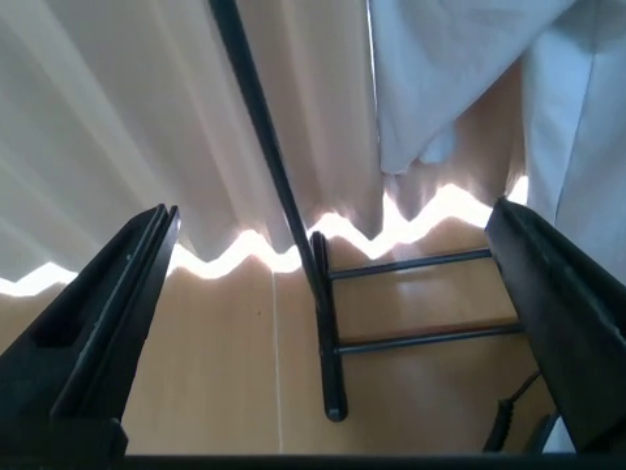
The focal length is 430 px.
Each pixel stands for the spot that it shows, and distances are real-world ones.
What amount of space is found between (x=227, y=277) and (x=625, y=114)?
751mm

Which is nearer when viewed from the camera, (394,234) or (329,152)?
(329,152)

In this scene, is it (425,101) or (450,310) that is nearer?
(425,101)

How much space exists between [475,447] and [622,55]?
59.3 cm

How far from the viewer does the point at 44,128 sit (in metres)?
0.64

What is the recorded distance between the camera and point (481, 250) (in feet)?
2.88

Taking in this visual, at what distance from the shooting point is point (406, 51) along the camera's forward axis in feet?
1.64

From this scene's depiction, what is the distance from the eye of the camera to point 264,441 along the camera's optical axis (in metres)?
0.74

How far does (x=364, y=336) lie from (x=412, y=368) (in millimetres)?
106

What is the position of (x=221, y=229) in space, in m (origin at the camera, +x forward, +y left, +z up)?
(0.890, 0.195, 0.013)

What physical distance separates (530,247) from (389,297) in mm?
693

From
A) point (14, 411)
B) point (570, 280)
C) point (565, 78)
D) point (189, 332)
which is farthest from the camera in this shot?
point (189, 332)

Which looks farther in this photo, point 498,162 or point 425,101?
point 498,162

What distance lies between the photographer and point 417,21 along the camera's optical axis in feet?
1.50

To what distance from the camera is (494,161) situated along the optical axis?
31.19 inches

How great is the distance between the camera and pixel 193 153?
27.75 inches

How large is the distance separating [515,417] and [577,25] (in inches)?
23.40

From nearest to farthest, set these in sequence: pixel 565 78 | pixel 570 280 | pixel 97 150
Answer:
pixel 570 280 < pixel 565 78 < pixel 97 150

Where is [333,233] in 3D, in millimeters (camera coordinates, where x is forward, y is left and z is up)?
(936, -43, 5)

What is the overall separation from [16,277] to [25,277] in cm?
2.0

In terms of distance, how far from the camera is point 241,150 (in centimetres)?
71.5

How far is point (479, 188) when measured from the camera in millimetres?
858

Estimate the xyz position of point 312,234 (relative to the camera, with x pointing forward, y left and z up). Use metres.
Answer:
(0.933, 0.003, 0.002)
